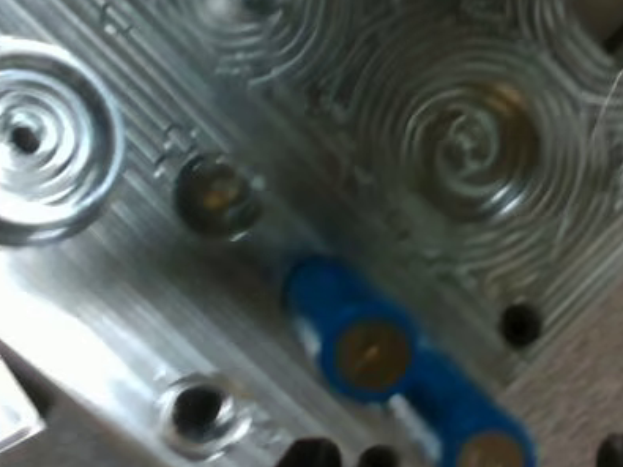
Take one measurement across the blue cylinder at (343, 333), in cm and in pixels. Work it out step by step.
Actual span ≈ 1.6 cm
Edges: (316, 361), (382, 295)
Span in the image = √((382 − 316)² + (361 − 295)²) = 93 px
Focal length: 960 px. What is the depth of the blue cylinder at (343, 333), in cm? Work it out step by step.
Depth = focal length × actual span ÷ span in the image = 960 × 1.6 ÷ 93 = 16.5 cm
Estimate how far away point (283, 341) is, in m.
0.20
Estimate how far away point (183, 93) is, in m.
0.19
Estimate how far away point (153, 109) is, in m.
0.19
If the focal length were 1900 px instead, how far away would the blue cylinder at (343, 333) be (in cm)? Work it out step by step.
Depth = focal length × actual span ÷ span in the image = 1900 × 1.6 ÷ 93 = 32.7 cm
